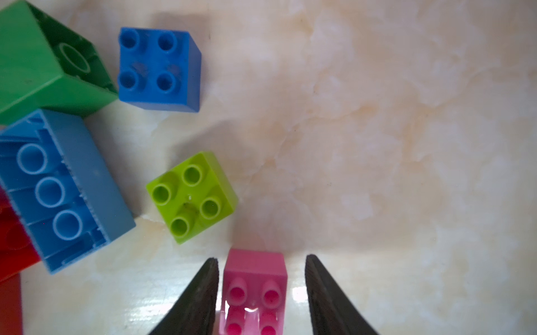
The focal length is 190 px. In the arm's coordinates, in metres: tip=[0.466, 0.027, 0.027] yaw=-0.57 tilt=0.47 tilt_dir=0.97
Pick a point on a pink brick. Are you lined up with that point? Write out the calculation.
Pink brick: pixel (255, 275)
Where the gripper would land: (262, 268)
Offset right in the image ≈ -0.003 m
Offset up in the image ≈ -0.002 m
Image right, in the arm's axes = (cos(yaw), sin(yaw)) = (cos(-0.57), sin(-0.57)) = (0.842, -0.540)
Image up, in the arm's axes = (-sin(yaw), cos(yaw)) = (0.540, 0.842)
Move = offset right × image right + offset up × image up = -0.003 × (0.842, -0.540) + (-0.002) × (0.540, 0.842) = (-0.004, 0.000) m
Goal = tip + move = (0.466, 0.027) + (-0.004, 0.000) = (0.462, 0.027) m
Length of the move = √((-0.004)² + 0.000²) = 0.004 m
Lined up (within 0.02 m)? 0.004 < 0.02, so yes
